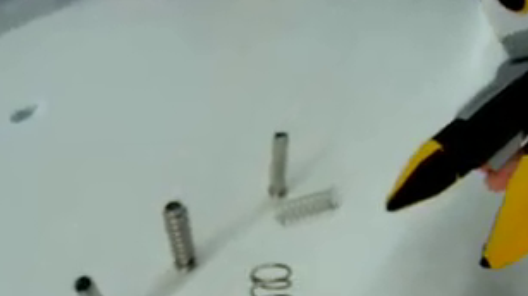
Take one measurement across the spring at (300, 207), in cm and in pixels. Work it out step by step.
Real size ≈ 5.3 cm
Opposite edges: (276, 216), (336, 196)
Size in pixels = sqrt((336 - 276)^2 + (216 - 196)^2) = 63 px
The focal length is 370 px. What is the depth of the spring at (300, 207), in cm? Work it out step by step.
Depth = focal length * real size / size in pixels = 370 * 5.3 / 63 = 31.1 cm
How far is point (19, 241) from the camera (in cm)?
25.7
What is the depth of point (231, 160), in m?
0.338
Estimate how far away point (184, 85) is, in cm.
45.2
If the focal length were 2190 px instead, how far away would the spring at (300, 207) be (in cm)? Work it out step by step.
Depth = focal length * real size / size in pixels = 2190 * 5.3 / 63 = 184.2 cm
